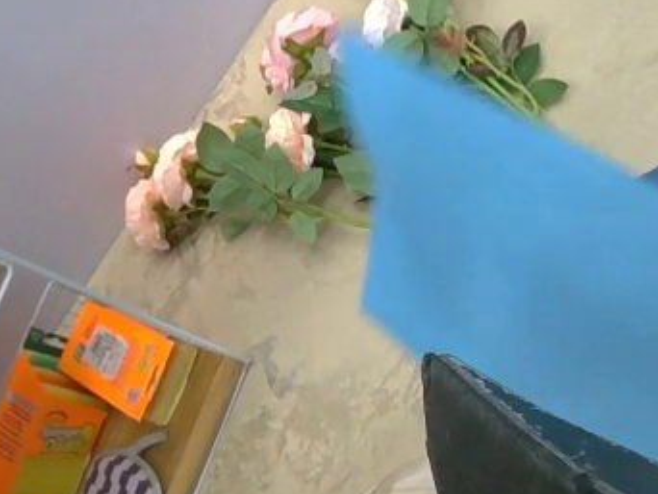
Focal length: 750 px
Along the viewing direction, how far away is the spot at pixel (x=553, y=81), in metres? A rough figure will do. Answer in JSON.
Answer:
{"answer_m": 0.57}
How far into the scene is the spot at pixel (x=281, y=123), counting from the camera, in metres? A rough figure will do. Answer in JSON.
Answer:
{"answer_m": 0.62}
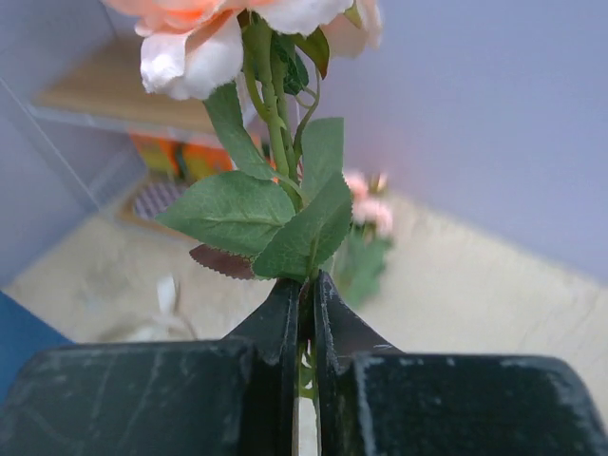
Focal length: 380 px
Along the viewing direction, how far away is the spot at pixel (x=185, y=308), in metres? A rough figure will do. Answer in JSON.
Answer:
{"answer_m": 0.56}
How far into the scene is the spot at pixel (x=89, y=257), counting from the camera, in metres? A rough figure will do. Answer in JSON.
Answer:
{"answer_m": 0.63}
